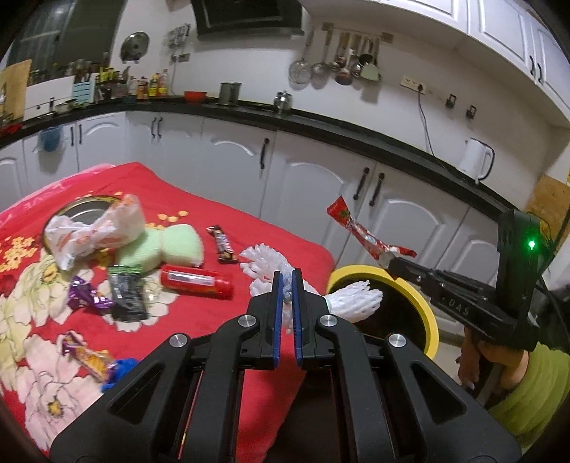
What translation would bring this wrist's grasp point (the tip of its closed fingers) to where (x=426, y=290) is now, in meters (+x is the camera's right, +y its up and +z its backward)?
(0.128, -0.023, -0.032)

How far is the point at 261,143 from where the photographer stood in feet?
2.749

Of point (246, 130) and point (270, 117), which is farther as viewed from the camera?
point (246, 130)

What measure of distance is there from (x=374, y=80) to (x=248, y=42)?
926mm

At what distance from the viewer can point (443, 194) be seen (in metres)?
0.619

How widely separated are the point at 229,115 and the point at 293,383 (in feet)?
3.083

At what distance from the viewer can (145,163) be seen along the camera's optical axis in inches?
47.50

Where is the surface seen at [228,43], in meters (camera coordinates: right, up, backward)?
(-0.424, 1.378, -1.177)

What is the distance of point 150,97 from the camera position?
4.427 feet

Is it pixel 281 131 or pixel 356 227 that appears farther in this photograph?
pixel 281 131

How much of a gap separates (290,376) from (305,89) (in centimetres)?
140.9

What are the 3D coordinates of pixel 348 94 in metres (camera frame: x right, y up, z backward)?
(0.371, 0.776, -1.083)

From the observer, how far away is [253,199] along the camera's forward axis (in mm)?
966

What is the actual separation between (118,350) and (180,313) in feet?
0.300

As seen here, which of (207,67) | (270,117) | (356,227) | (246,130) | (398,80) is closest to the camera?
(356,227)

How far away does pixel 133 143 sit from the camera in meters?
1.195

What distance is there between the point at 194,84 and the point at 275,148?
1251 mm

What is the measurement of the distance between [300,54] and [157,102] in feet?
3.016

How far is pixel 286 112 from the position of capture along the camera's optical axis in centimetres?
117.8

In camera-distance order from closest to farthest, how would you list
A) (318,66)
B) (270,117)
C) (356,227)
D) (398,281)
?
(356,227) → (398,281) → (270,117) → (318,66)

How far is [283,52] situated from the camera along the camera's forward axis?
3.584 feet

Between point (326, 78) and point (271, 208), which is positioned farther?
point (326, 78)

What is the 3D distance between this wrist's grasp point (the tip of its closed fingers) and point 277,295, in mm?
33

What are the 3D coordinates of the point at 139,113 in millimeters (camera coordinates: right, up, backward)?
(-959, 745, -1064)

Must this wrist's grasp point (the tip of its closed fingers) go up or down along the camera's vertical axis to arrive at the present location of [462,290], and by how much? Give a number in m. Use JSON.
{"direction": "down", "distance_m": 0.019}

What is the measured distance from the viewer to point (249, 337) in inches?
2.83

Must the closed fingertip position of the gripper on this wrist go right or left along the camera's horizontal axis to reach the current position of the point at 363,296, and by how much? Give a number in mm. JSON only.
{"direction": "right", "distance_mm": 72}
